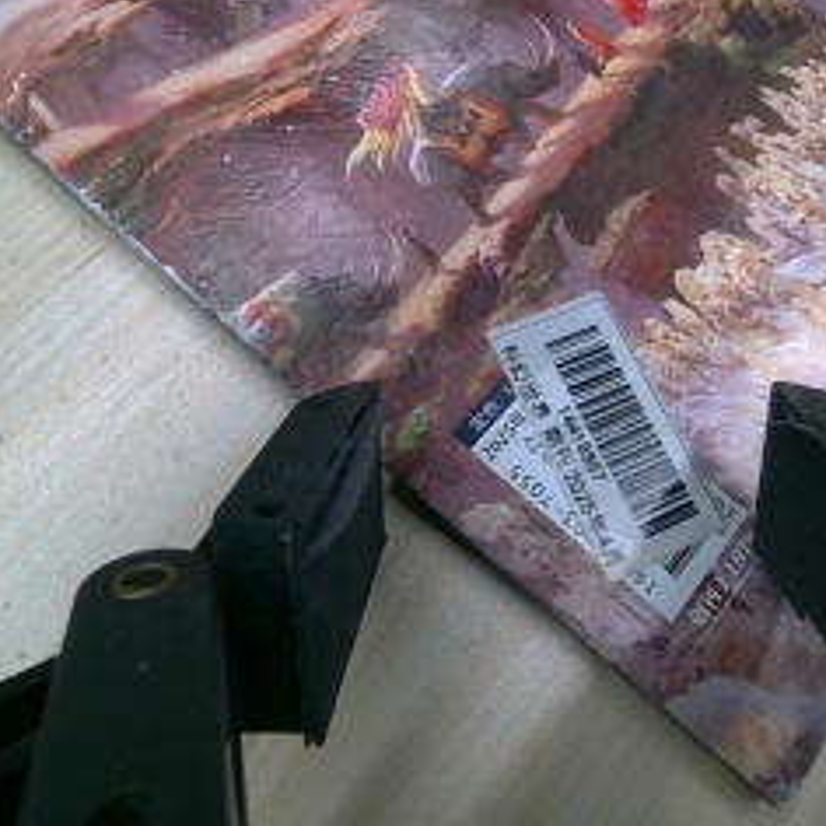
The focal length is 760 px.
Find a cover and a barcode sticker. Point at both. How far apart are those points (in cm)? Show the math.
Cover: pixel (558, 197), depth ≈ 13.0 cm
Barcode sticker: pixel (600, 446), depth ≈ 11.6 cm
Gap across the image ≈ 4.2 cm
Depth gap = 13.0 - 11.6 = 1.4 cm
Distance = √(gap across the image² + depth gap²) = √(4.2² + 1.4²) = 4.4 cm
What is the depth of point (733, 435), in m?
0.12
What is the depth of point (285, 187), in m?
0.12
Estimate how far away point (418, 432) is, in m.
0.11
